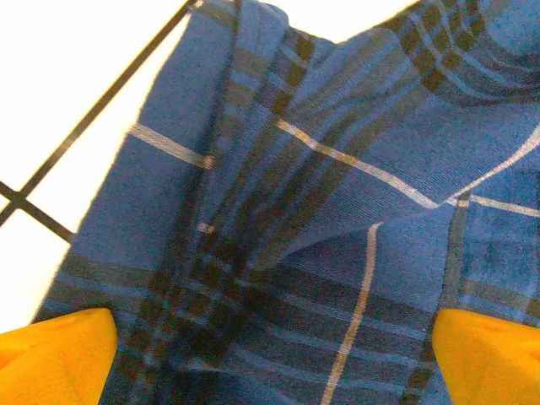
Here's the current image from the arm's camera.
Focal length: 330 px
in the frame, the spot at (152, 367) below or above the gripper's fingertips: below
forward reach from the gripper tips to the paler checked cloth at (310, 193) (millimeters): 26
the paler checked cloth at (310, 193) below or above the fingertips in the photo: above
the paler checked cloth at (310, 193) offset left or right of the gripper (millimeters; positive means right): +11
